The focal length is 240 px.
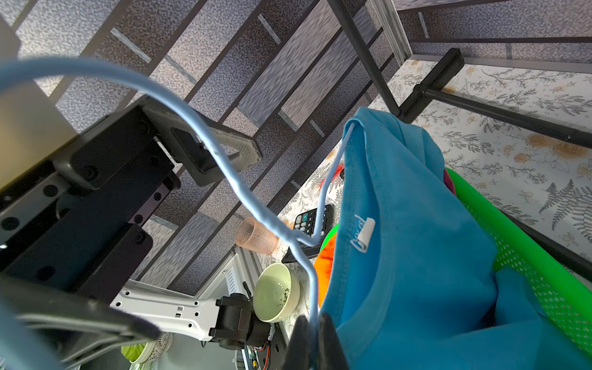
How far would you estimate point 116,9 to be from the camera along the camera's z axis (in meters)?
0.48

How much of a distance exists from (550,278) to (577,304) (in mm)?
26

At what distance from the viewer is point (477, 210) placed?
309 mm

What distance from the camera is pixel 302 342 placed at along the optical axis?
7.7 cm

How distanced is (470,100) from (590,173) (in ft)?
0.71

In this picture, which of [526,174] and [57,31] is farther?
[57,31]

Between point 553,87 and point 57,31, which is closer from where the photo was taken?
point 553,87

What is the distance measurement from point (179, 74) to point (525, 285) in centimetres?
68.8

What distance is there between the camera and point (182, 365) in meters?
0.69

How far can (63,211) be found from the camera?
5.21 inches

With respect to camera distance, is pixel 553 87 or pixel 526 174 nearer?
pixel 526 174

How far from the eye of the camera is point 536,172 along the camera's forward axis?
0.36 metres

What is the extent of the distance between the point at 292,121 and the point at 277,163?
125 millimetres

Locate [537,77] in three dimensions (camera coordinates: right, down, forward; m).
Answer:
(0.453, -0.187, 0.425)

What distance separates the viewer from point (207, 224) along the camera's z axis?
734 millimetres

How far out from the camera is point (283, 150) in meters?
0.74

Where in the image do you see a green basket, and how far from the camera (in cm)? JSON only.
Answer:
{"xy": [544, 271], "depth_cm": 23.5}

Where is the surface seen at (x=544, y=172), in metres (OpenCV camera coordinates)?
(0.387, -0.018, 0.348)
